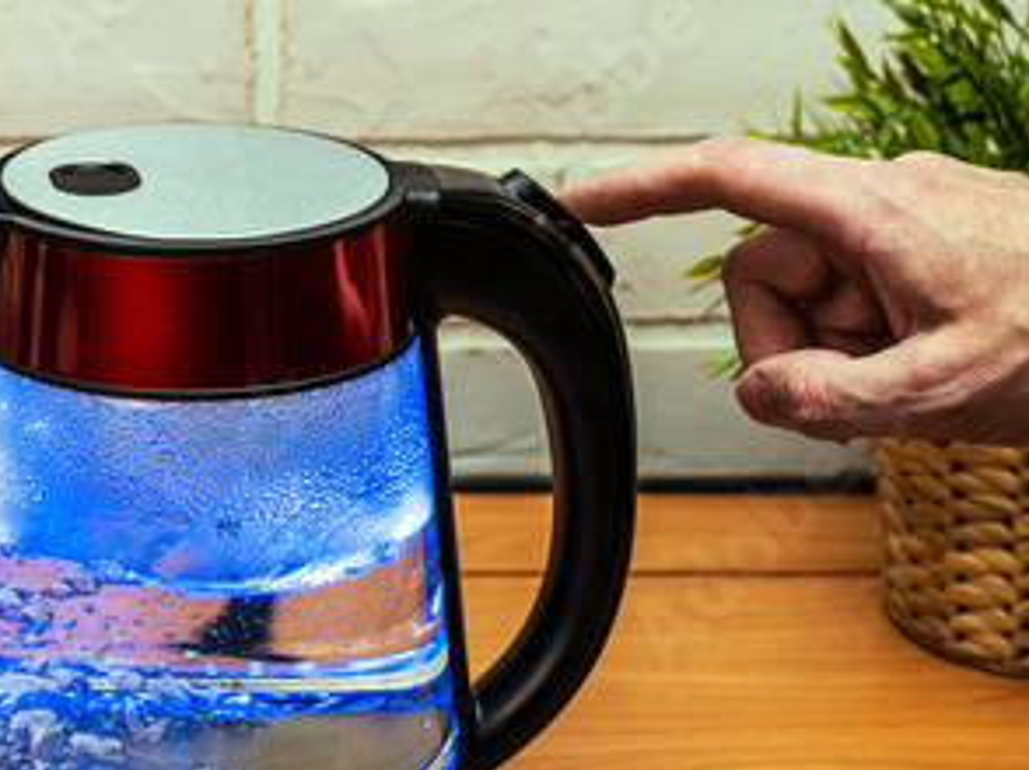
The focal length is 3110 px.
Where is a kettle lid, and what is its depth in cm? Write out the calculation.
Location: (194, 183)
Opposite edges: (1, 180), (390, 183)
Size in the image = √((390 − 1)² + (183 − 180)²) = 389 px
Actual size ≈ 10.0 cm
Distance = focal length × actual size ÷ size in the image = 3110 × 10.0 ÷ 389 = 79.9 cm
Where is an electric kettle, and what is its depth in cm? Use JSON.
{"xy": [239, 565], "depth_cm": 79.5}
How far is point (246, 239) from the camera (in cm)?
77.2
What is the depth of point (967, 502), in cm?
98.6
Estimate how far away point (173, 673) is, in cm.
80.3
